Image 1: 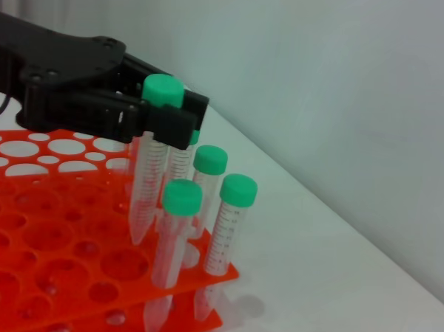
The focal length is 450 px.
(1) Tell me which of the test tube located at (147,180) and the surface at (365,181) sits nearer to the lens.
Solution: test tube located at (147,180)
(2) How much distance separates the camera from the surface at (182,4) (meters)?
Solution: 0.689
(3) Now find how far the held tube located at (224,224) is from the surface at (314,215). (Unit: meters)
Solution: 0.231
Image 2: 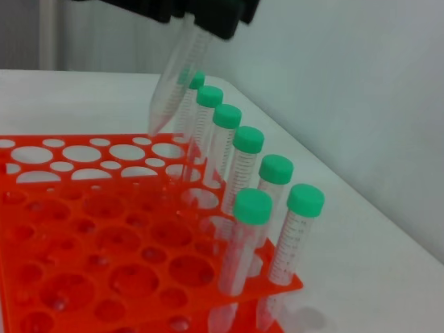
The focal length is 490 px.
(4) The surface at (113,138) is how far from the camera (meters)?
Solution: 0.421
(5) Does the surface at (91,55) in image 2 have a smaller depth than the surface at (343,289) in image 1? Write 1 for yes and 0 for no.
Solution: 0
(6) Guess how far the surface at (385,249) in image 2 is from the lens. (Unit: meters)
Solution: 0.461
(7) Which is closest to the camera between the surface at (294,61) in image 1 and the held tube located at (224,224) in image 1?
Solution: held tube located at (224,224) in image 1
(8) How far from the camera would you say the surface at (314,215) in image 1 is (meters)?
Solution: 0.474
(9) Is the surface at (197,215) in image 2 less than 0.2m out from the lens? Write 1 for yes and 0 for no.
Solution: 0
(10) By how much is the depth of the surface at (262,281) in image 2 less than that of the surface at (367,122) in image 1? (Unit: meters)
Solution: 0.150
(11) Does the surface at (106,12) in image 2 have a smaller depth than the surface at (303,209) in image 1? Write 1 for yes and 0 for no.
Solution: 0
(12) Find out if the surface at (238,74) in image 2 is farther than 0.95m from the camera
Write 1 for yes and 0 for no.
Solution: 0
